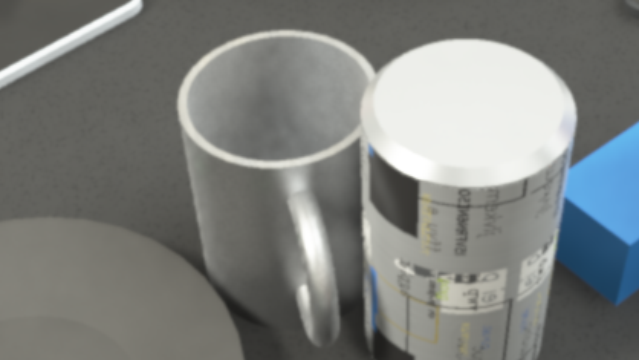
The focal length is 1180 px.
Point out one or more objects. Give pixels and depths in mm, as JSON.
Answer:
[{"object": "mug", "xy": [263, 201], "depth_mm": 404}]

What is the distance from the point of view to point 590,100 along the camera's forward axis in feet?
1.769

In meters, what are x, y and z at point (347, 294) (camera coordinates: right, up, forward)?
(0.011, -0.044, 0.453)

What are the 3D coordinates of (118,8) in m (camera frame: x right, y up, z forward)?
(-0.101, 0.086, 0.590)

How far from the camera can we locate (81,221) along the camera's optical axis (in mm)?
474

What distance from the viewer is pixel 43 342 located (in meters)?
0.453

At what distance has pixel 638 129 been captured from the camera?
47.4 cm

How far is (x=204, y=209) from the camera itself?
42.9 cm

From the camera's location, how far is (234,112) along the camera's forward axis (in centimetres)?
45.8

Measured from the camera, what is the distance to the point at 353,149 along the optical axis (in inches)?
15.81

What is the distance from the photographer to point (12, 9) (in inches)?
23.34
